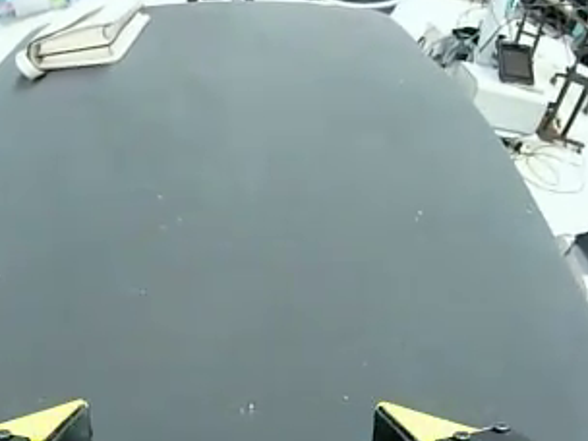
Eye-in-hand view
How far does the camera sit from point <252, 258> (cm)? 29.6cm, roughly.
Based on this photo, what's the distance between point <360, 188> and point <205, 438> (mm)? My estimate is 243mm.
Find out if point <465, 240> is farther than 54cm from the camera no
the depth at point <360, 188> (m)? Approximately 0.361m.
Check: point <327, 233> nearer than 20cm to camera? no
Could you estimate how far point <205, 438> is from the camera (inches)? Roughly 8.0in.
